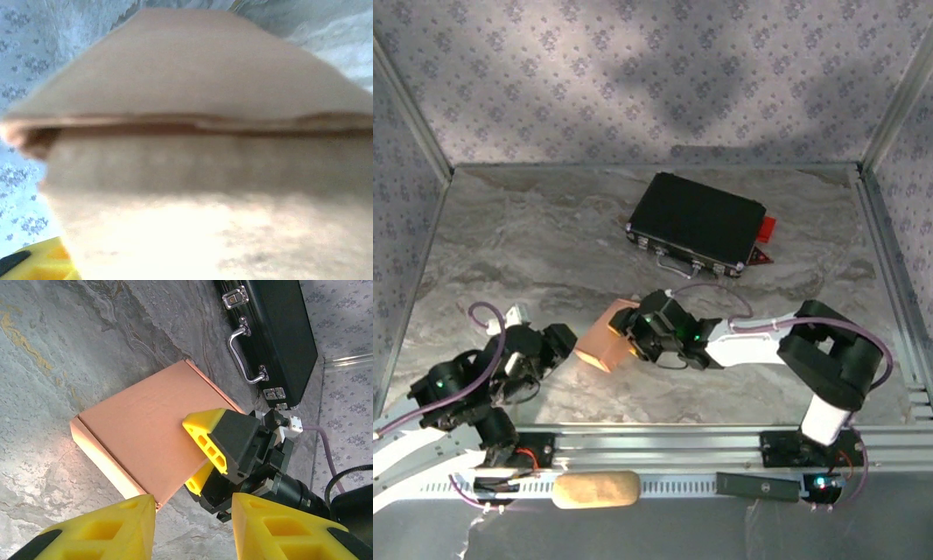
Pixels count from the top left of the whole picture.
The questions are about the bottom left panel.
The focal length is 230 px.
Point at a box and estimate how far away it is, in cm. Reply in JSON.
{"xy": [139, 431], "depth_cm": 20.2}
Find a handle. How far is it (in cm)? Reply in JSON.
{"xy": [236, 355], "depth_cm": 40.0}
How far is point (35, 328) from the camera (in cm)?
19.6
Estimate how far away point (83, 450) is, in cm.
21.9
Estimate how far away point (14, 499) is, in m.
0.184
